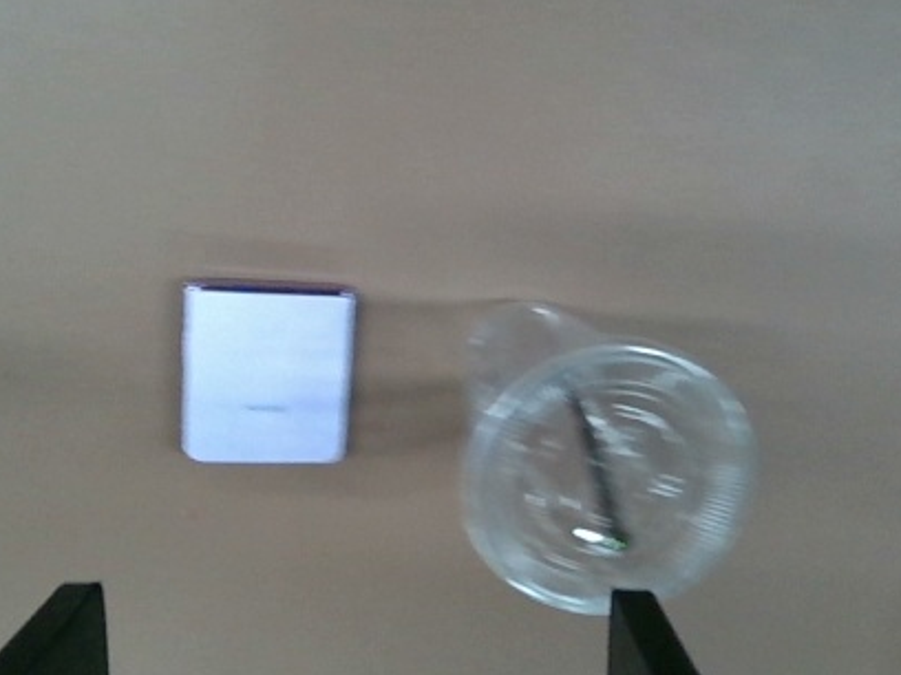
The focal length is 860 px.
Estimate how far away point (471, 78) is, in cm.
39.3
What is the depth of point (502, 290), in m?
0.419
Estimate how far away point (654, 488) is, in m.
0.299
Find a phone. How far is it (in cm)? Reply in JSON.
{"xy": [268, 345], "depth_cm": 40.1}
